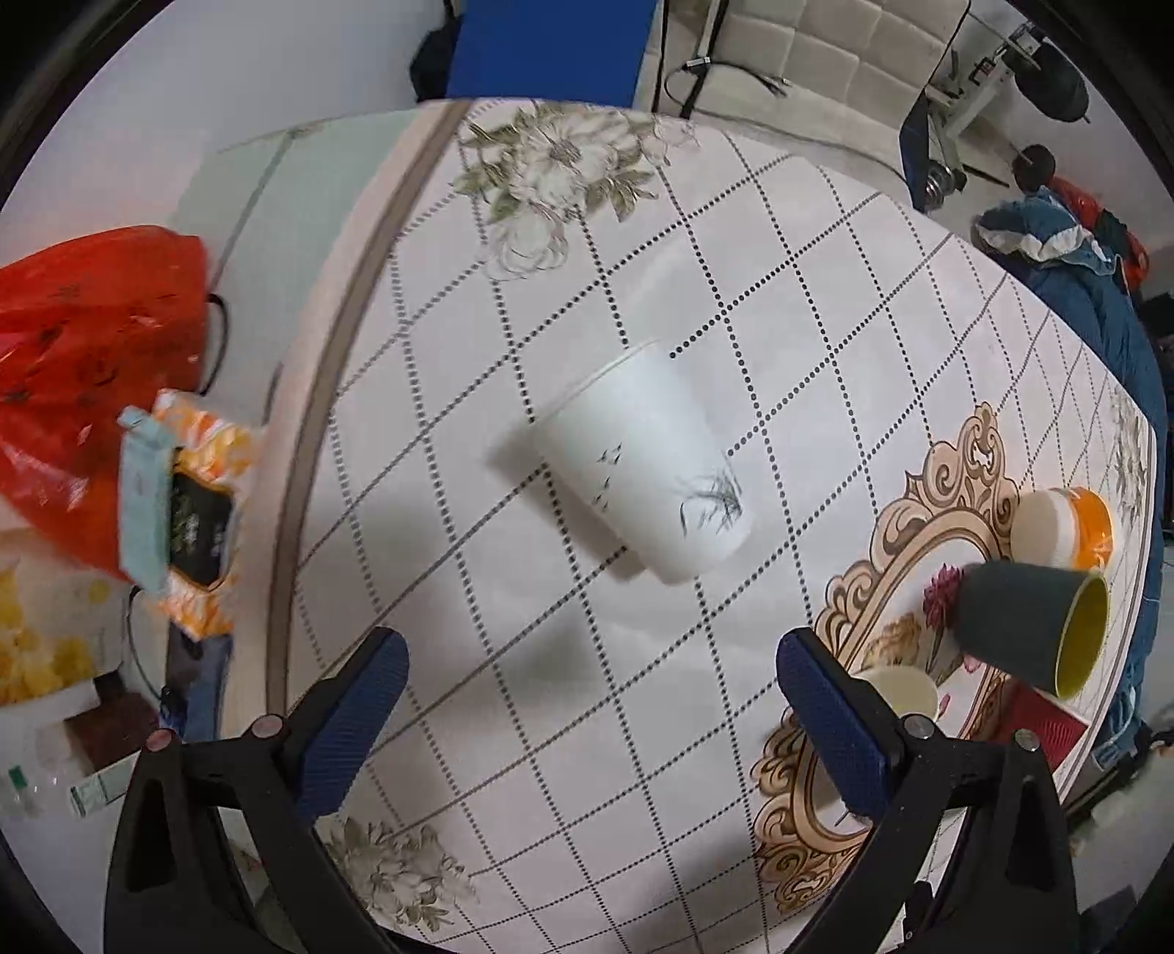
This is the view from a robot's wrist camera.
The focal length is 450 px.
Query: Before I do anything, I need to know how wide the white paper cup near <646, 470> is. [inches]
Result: 2.2
